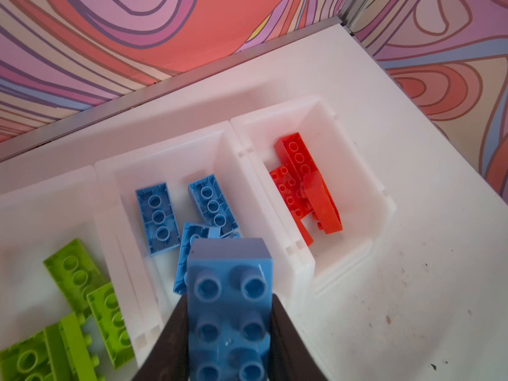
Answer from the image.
Pretend the robot grabs the green brick at (102, 298) and brings it to the blue brick at (229, 265). Does the gripper carry it left or right in the frame?
A: left
B: right
B: right
Based on this camera view, which vertical direction (up or down) moves the gripper toward the blue brick at (229, 265)?
A: up
B: down
A: up
Seen from the camera, does the blue brick at (229, 265) have to move closer or farther to get over to the green brick at (102, 298)?
A: farther
B: closer
A: farther
